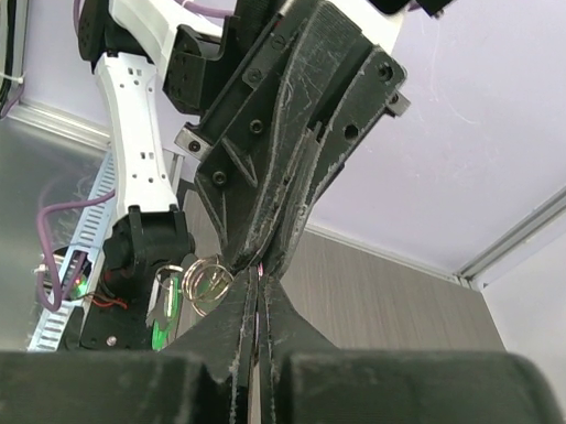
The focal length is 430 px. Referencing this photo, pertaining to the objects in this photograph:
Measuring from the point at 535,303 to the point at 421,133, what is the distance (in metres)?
0.43

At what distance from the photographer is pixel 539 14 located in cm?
64.5

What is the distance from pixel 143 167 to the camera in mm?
478

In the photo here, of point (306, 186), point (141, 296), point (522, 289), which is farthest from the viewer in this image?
point (522, 289)

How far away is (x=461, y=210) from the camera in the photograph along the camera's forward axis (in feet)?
2.98

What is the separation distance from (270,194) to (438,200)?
0.79m

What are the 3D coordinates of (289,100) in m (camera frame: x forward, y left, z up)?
(0.178, -0.002, 0.045)

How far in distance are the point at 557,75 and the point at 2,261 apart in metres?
0.85

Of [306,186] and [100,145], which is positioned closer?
[306,186]

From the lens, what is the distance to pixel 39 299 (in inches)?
19.32

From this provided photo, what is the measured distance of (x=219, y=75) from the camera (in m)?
0.31

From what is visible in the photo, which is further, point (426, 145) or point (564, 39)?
point (426, 145)

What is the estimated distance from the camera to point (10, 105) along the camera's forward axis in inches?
25.91

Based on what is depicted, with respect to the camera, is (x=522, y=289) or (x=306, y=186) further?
(x=522, y=289)

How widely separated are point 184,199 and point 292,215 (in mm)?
591

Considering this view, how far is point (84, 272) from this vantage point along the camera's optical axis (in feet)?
1.80

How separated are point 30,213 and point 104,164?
0.15 m

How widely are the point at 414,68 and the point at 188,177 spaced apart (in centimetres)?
41.4

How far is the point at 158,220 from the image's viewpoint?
1.555 ft

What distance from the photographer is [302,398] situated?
0.107 feet

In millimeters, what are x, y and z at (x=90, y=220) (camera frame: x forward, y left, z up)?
(600, 273, -12)

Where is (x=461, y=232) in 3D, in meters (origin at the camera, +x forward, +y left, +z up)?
(0.955, -0.390, -0.046)

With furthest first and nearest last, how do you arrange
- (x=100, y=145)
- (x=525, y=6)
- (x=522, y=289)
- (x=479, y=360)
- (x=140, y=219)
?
(x=522, y=289)
(x=100, y=145)
(x=525, y=6)
(x=140, y=219)
(x=479, y=360)
